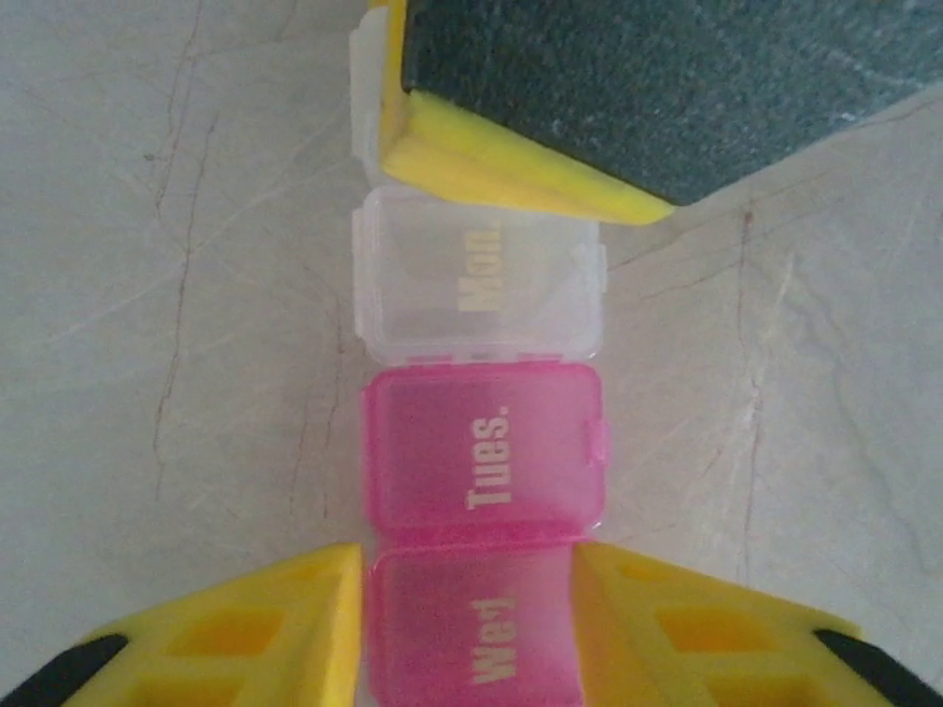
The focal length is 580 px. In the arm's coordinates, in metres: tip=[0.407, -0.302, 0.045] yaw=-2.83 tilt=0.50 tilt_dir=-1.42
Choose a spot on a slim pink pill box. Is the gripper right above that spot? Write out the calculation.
Slim pink pill box: pixel (486, 452)
Where the gripper would land: (468, 574)
Gap right in the picture ≈ 0.003 m
Gap up in the picture ≈ 0.019 m
Picture right, in the arm's axes = (cos(yaw), sin(yaw)) = (cos(-2.83), sin(-2.83)) = (-0.952, -0.307)
Picture up, in the arm's axes = (-sin(yaw), cos(yaw)) = (0.307, -0.952)
Move = gap right × picture right + gap up × picture up = 0.003 × (-0.952, -0.307) + 0.019 × (0.307, -0.952) = (0.003, -0.019) m
Goal = tip + move = (0.407, -0.302) + (0.003, -0.019) = (0.410, -0.321) m
Distance to move = √(0.003² + (-0.019)²) = 0.019 m
Lined up (within 0.02 m)? 0.019 < 0.02, so yes
